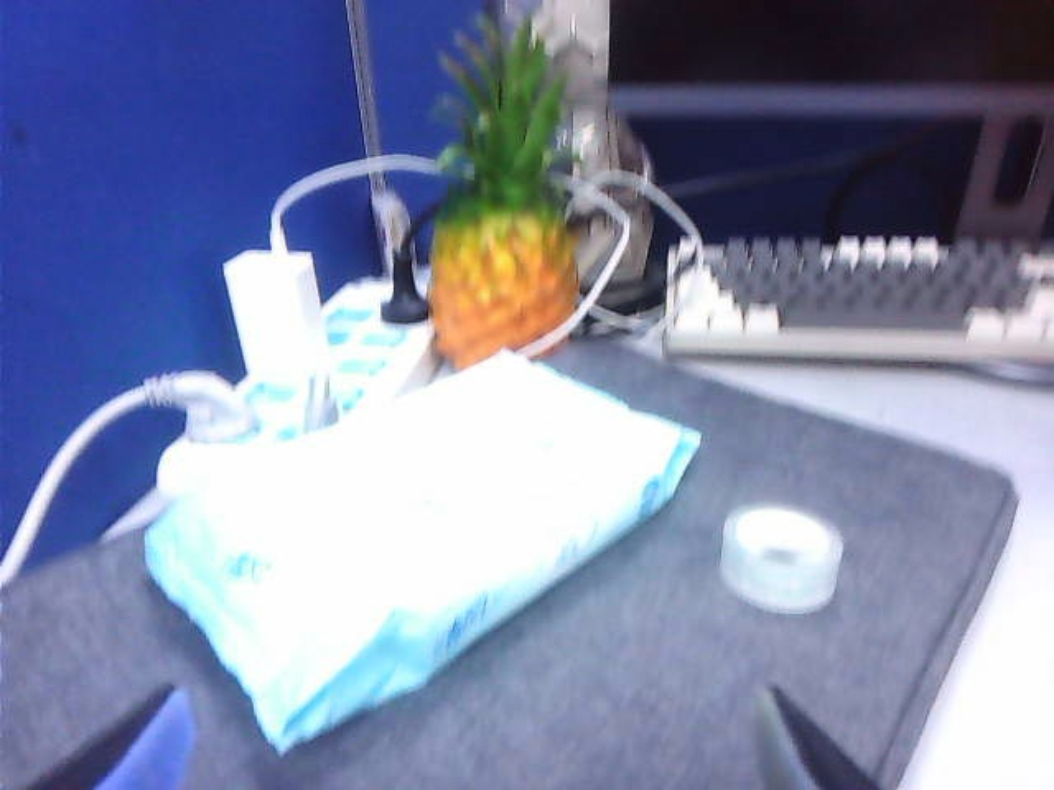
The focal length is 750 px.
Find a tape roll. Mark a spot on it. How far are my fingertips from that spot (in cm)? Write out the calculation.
Where the fingertips would meet: at (468, 696), depth: about 9.5 cm
Tape roll: at (783, 558), depth: about 30.4 cm
Ahead = object depth - fingertip depth = 30.4 - 9.5 = 20.9 cm
Right of the fingertips: about 10.7 cm
Down from the fingertips: about 2.8 cm
Distance = sqrt(ahead^2 + right^2 + down^2) = sqrt(20.9^2 + 10.7^2 + 2.8^2) = 23.6 cm
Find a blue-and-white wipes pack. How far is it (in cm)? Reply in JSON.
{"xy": [412, 534], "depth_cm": 26.9}
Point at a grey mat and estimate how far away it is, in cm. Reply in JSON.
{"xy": [692, 624], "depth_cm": 28.3}
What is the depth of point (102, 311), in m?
0.367
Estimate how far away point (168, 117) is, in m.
0.409
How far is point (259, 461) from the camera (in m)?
0.297
